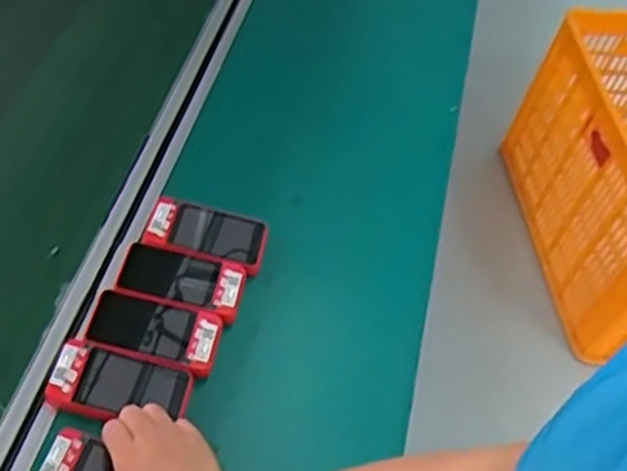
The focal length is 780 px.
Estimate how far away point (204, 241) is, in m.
0.796
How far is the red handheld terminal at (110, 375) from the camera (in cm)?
69.3
